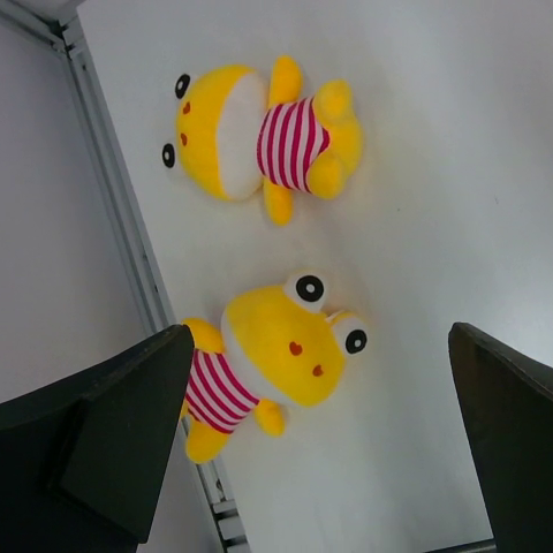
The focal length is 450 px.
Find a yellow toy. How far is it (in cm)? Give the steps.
Pixel: (249, 135)
Endpoints: (234, 200), (294, 62)
Size in the image = sqrt((294 - 234)^2 + (200 - 62)^2) = 150 px
Real size ≈ 13.6 cm
Depth = focal length * real size / size in the image = 450 * 13.6 / 150 = 40.8 cm
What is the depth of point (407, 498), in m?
0.415
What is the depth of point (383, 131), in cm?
42.7
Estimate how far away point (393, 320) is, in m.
0.421
